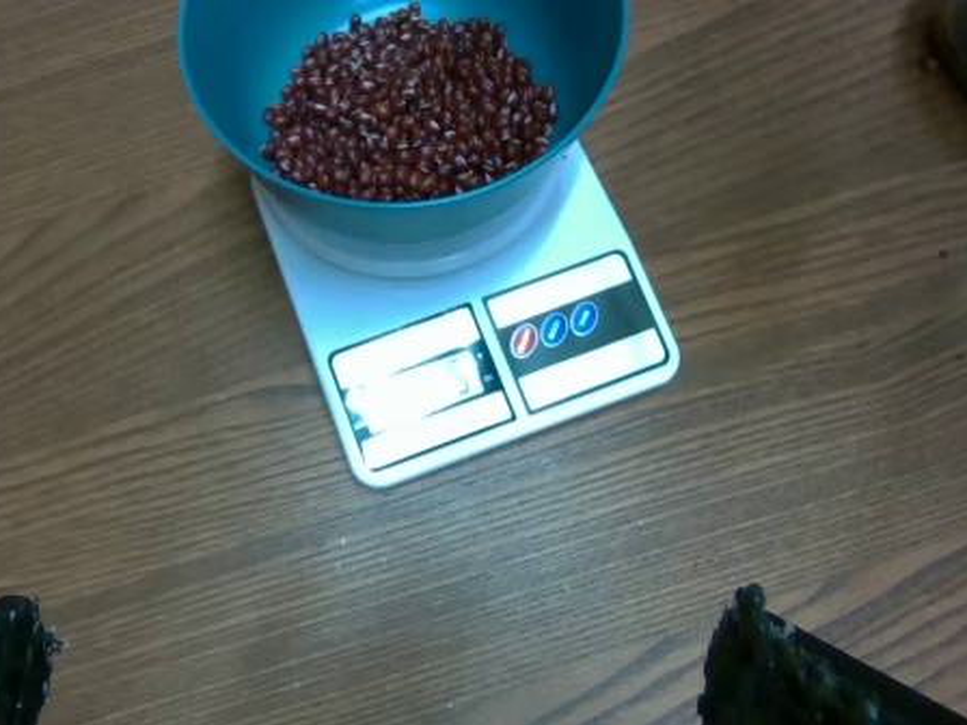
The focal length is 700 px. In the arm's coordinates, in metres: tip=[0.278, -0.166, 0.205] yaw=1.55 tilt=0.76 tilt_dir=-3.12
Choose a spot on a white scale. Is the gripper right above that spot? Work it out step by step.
White scale: at (484, 335)
Spot straight below the gripper: (407, 620)
Offset right in the picture ≈ 0.035 m
Offset up in the picture ≈ 0.120 m
Picture right, in the arm's axes = (cos(yaw), sin(yaw)) = (cos(1.55), sin(1.55)) = (0.021, 1.000)
Picture up, in the arm's axes = (-sin(yaw), cos(yaw)) = (-1.000, 0.021)
Move = offset right × picture right + offset up × picture up = 0.035 × (0.021, 1.000) + 0.120 × (-1.000, 0.021) = (-0.119, 0.038) m
Goal = tip + move = (0.278, -0.166) + (-0.119, 0.038) = (0.159, -0.128) m
Length of the move = √((-0.119)² + 0.038²) = 0.125 m
Lined up (within 0.02 m)? 0.125 ≥ 0.02, so no
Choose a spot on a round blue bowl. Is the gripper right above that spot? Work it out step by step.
Round blue bowl: at (244, 35)
Spot straight below the gripper: (407, 620)
Offset right in the picture ≈ -0.067 m
Offset up in the picture ≈ 0.235 m
Picture right, in the arm's axes = (cos(yaw), sin(yaw)) = (cos(1.55), sin(1.55)) = (0.021, 1.000)
Picture up, in the arm's axes = (-sin(yaw), cos(yaw)) = (-1.000, 0.021)
Move = offset right × picture right + offset up × picture up = -0.067 × (0.021, 1.000) + 0.235 × (-1.000, 0.021) = (-0.236, -0.062) m
Goal = tip + move = (0.278, -0.166) + (-0.236, -0.062) = (0.042, -0.228) m
Length of the move = √((-0.236)² + (-0.062)²) = 0.244 m
Lined up (within 0.02 m)? 0.244 ≥ 0.02, so no
